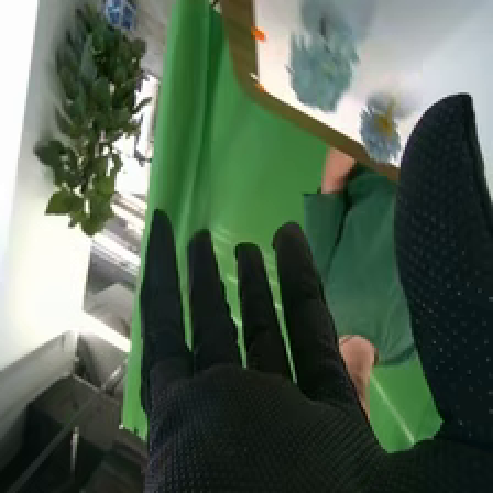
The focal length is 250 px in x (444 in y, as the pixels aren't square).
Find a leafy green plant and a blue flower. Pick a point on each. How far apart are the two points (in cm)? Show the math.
Leafy green plant: at (100, 73), depth ≈ 264.4 cm
Blue flower: at (381, 137), depth ≈ 21.0 cm
Difference across the image ≈ 196.9 cm
Depth difference = 264.4 - 21.0 = 243.4 cm
Straight-line distance = √(difference across the image² + depth difference²) = √(196.9² + 243.4²) = 313.1 cm
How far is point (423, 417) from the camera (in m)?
1.230
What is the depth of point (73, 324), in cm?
336.5
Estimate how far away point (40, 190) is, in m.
2.565
